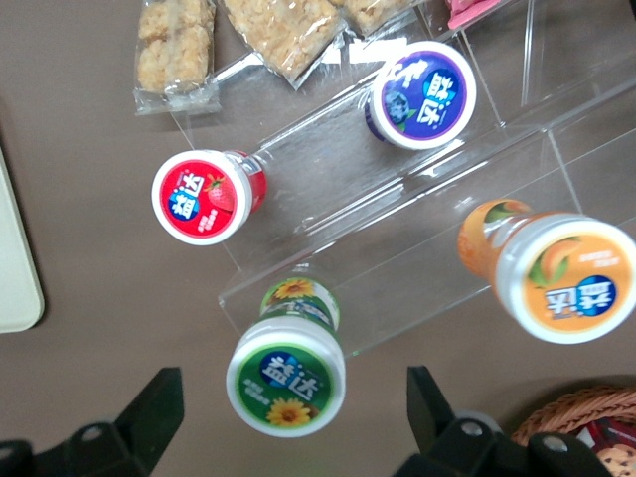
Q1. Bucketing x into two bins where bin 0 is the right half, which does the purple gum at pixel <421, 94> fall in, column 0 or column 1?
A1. Column 0

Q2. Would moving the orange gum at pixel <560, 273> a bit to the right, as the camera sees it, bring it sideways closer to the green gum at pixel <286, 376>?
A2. No

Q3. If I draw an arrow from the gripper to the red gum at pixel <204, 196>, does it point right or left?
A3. Left

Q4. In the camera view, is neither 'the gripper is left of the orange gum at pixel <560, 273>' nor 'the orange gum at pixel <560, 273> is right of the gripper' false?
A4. Yes

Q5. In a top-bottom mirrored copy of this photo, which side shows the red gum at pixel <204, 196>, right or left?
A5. Left

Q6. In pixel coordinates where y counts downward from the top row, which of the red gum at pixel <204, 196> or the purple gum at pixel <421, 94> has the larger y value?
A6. The red gum

